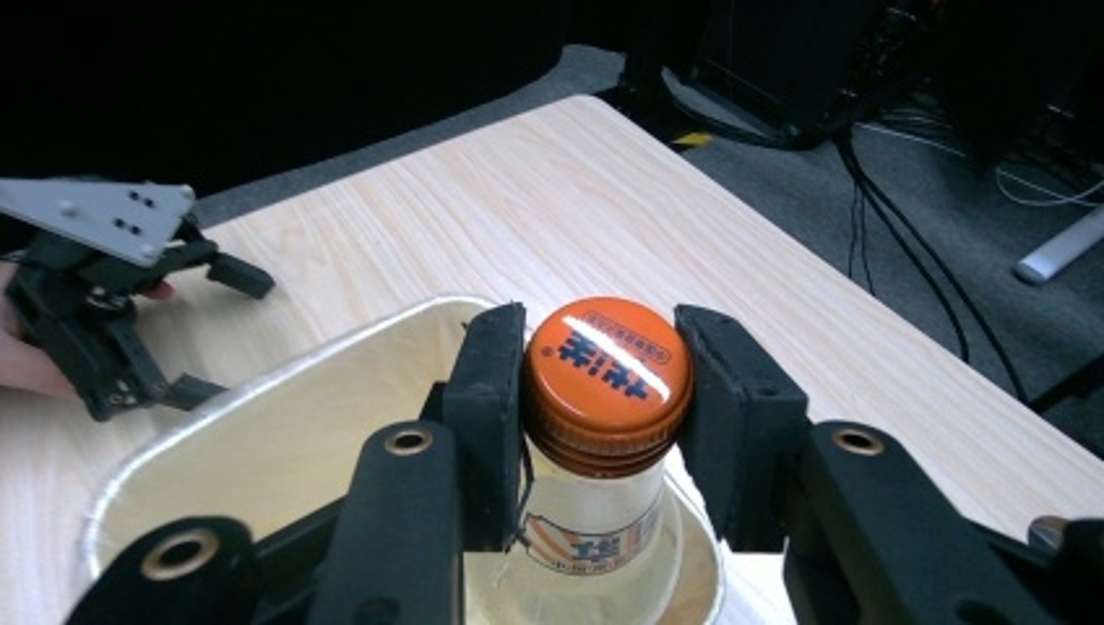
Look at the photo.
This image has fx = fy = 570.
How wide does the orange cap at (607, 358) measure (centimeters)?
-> 2.5 centimeters
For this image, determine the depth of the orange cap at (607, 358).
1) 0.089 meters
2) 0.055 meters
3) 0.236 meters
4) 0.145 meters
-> 1)
